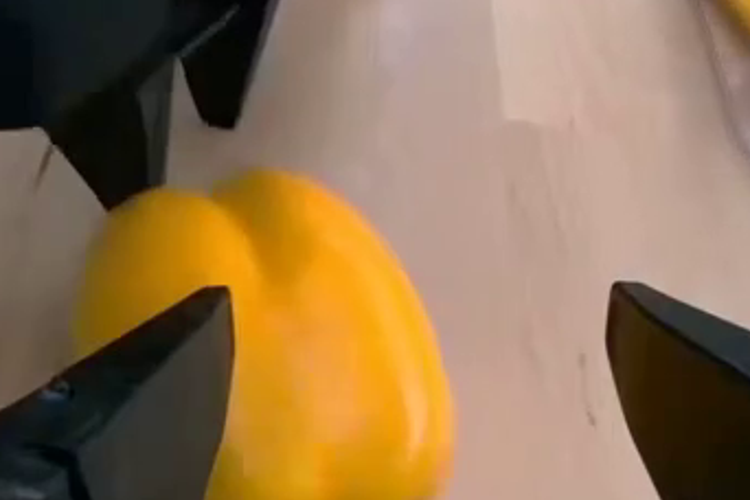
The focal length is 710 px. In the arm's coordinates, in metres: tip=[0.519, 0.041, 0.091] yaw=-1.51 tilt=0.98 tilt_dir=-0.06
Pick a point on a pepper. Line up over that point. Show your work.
Pepper: at (273, 362)
Going straight down, the gripper lands at: (375, 392)
Gap right in the picture ≈ -0.020 m
Gap up in the picture ≈ 0.003 m
Picture right, in the arm's axes = (cos(yaw), sin(yaw)) = (cos(-1.51), sin(-1.51)) = (0.061, -0.998)
Picture up, in the arm's axes = (-sin(yaw), cos(yaw)) = (0.998, 0.061)
Move = gap right × picture right + gap up × picture up = -0.020 × (0.061, -0.998) + 0.003 × (0.998, 0.061) = (0.002, 0.020) m
New position = tip + move = (0.519, 0.041) + (0.002, 0.020) = (0.521, 0.061) m
Distance to move = √(0.002² + 0.020²) = 0.02010 m
Lined up before the move (within 0.02 m)? 0.02010 ≥ 0.02, so no
